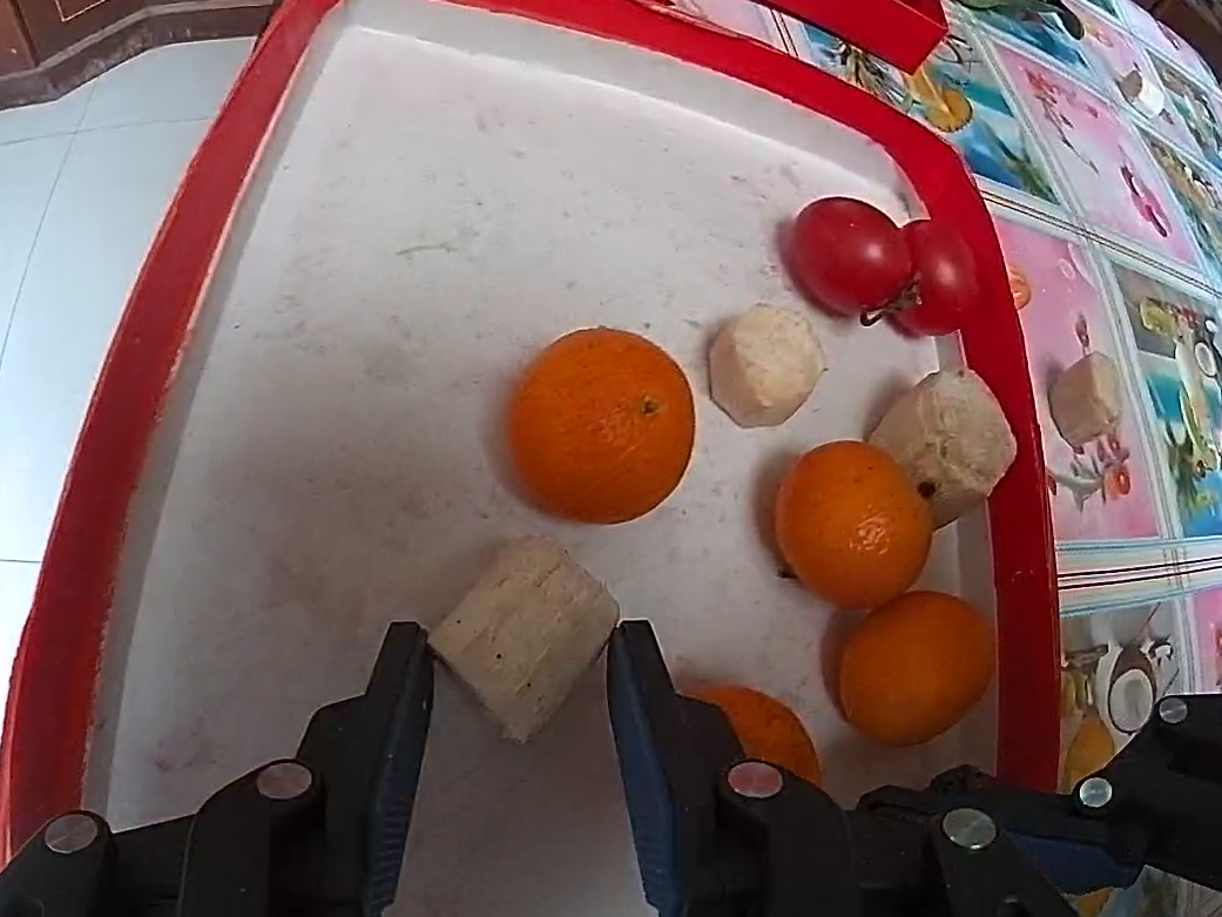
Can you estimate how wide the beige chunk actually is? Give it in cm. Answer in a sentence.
That'd be about 2.4 cm.

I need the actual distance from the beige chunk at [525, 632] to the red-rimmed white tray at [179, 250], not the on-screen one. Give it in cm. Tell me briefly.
Just about 9.2 cm.

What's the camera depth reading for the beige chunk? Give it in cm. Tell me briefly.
Roughly 11.0 cm from the viewpoint.

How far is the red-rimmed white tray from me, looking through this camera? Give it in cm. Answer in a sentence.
The red-rimmed white tray sits about 12.0 cm away.

